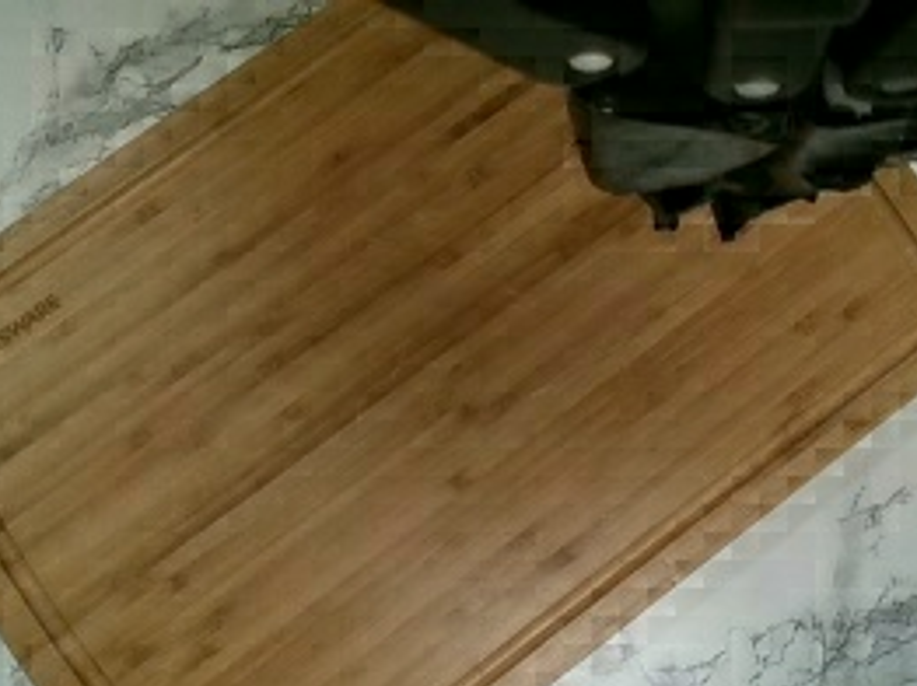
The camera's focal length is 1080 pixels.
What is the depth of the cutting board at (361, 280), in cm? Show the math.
Real size ≈ 29.2 cm
Opposite edges: (216, 86), (619, 624)
Size in the image = sqrt((619 - 216)^2 + (624 - 86)^2) = 672 px
Distance from the camera = focal length * real size / size in the image = 1080 * 29.2 / 672 = 46.9 cm
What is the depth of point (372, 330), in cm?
45.9
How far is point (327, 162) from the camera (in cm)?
47.4
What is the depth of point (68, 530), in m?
0.449
